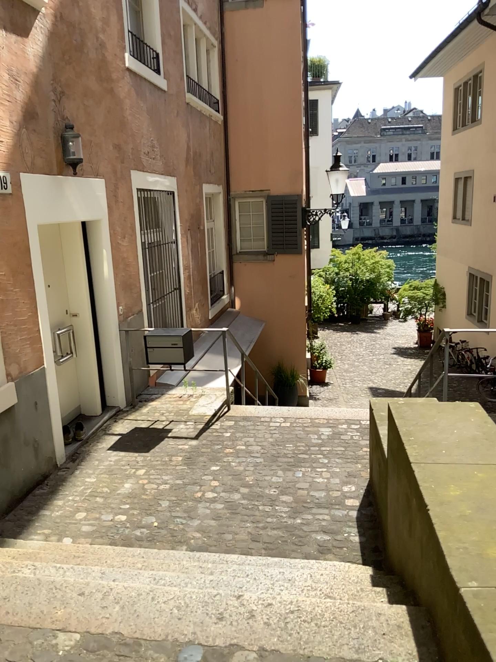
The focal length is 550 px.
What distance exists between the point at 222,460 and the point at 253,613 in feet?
8.81

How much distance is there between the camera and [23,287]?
13.6 feet

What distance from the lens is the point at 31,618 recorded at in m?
2.07

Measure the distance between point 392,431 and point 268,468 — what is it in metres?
1.92

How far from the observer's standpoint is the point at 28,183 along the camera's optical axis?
14.7 feet

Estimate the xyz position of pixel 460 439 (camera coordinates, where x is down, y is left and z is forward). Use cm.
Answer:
(52, -99, 259)

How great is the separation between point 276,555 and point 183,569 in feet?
3.07

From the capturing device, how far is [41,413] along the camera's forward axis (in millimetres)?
4367

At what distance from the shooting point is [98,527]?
12.3 feet

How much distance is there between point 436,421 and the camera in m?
2.82

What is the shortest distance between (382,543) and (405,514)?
114 cm

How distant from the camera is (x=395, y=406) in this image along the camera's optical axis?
3.05 metres

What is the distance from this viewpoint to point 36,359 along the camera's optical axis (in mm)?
4270

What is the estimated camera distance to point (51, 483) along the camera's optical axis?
14.4 feet

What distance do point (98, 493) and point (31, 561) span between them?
1692 millimetres

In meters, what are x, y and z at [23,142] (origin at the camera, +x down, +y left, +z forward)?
(-1.41, 1.71, 4.16)

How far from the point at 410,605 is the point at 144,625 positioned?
41.6 inches

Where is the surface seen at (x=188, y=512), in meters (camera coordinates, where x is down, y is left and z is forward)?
(1.30, 0.43, 3.90)
